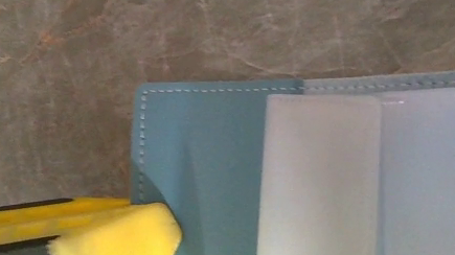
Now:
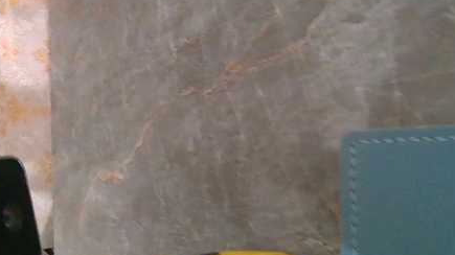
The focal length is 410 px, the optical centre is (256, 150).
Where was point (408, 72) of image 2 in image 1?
[173, 49]
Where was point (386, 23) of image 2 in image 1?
[159, 6]
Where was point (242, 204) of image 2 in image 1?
[52, 168]
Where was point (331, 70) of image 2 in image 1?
[120, 44]
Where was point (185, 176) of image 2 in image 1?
[2, 143]
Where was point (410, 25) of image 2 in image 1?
[175, 10]
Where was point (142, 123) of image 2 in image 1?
out of view
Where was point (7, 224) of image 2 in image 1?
out of view
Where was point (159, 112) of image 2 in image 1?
out of view
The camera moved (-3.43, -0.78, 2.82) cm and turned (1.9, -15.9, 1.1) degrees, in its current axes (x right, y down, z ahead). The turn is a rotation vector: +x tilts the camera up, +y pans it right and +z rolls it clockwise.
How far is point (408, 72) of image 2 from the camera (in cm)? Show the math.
Same point in image 1: (173, 49)
Lens distortion: small
With the camera's turn undone = (173, 49) rotated by (-1.9, 15.9, -1.1) degrees = (286, 65)
Parallax in x = 286 - 408 = -122 px
Pixels from centre = 286 - 256 = 30 px
Depth = (focal length × move right - pixels from centre × move ahead) / parallax = (410 × (-3.43) - 30 × 2.82) / (-122) = (-1406.3 - 84.6) / (-122) = -1490.9 / (-122) = 12.2 cm
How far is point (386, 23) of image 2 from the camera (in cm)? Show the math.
Same point in image 1: (159, 6)
Lens distortion: small
With the camera's turn undone = (159, 6) rotated by (-1.9, 15.9, -1.1) degrees = (272, 25)
Parallax in x = 272 - 386 = -114 px
Pixels from centre = 272 - 256 = 16 px
Depth = (focal length × move right - pixels from centre × move ahead) / parallax = (410 × (-3.43) - 16 × 2.82) / (-114) = (-1406.3 - 45.12) / (-114) = -1451.42 / (-114) = 12.7 cm
